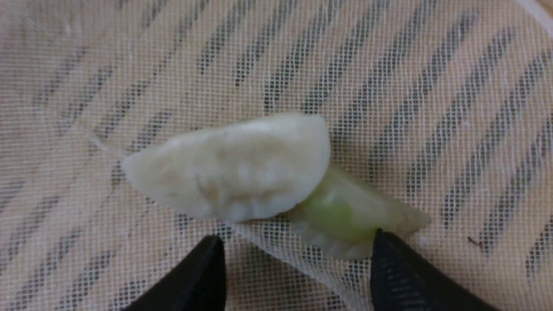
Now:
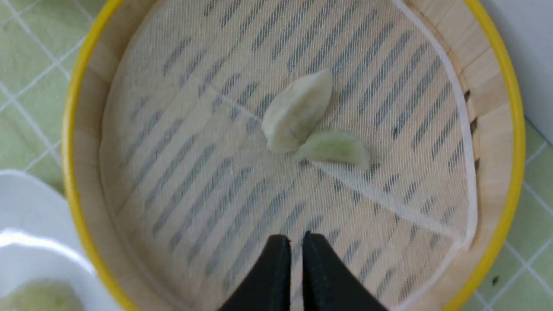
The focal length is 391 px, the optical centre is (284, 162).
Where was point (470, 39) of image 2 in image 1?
out of view
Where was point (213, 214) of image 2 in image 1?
out of view
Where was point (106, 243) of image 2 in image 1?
out of view
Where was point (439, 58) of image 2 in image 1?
out of view
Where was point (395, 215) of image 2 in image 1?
out of view
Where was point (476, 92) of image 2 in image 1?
out of view
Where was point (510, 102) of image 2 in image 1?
out of view
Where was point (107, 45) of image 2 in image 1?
out of view
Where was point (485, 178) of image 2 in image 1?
out of view
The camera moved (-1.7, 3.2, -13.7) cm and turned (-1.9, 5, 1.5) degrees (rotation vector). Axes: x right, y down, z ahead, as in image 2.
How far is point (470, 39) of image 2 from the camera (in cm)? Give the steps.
Match in image 1: out of view, so can't triangulate
Depth ≈ 25.2 cm
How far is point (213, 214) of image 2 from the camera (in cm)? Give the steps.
Match in image 1: out of view, so can't triangulate
Depth ≈ 24.2 cm
